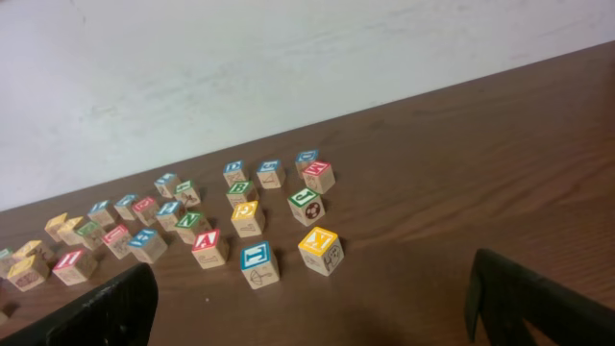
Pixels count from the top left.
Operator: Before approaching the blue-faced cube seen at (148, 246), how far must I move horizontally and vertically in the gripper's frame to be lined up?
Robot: 7.7 in left; 6.9 in down
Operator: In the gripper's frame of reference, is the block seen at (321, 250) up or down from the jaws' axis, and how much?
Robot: 4.6 in down
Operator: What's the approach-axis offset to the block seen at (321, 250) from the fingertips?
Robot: Around 6.4 in
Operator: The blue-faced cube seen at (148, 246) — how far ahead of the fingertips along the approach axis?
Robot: Around 9.4 in
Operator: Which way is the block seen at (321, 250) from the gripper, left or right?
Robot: Right
